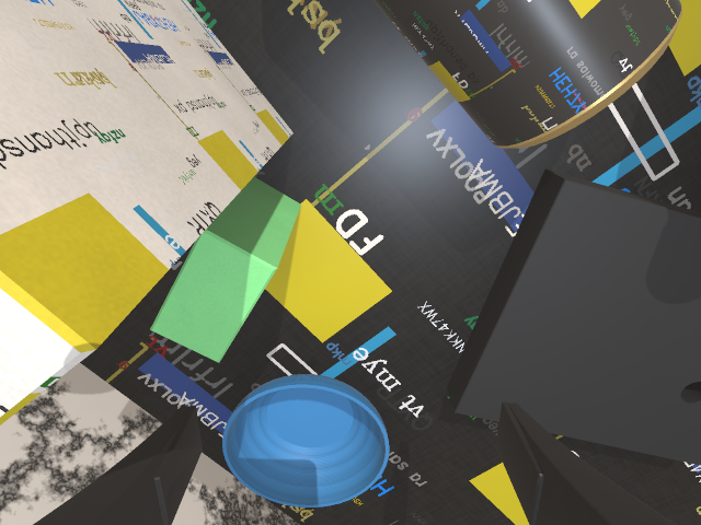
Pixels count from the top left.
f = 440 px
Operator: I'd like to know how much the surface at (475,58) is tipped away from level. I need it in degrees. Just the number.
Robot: 47
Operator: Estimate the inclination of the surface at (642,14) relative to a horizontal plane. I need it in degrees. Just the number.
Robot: 23
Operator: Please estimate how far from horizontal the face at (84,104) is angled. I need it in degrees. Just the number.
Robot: 90
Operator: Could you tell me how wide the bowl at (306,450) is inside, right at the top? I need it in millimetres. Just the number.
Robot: 84
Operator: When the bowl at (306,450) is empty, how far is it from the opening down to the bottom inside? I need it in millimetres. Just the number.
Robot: 25
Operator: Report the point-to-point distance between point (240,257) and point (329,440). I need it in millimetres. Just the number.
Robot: 166
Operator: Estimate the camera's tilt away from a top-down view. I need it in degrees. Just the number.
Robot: 24
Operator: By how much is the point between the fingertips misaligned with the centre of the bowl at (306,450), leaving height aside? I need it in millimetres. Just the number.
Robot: 86
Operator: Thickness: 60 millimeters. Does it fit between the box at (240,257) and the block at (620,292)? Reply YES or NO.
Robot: YES
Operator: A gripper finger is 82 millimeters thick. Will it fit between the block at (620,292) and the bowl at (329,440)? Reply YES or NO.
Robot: NO
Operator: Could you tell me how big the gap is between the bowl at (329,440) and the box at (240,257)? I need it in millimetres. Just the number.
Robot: 48
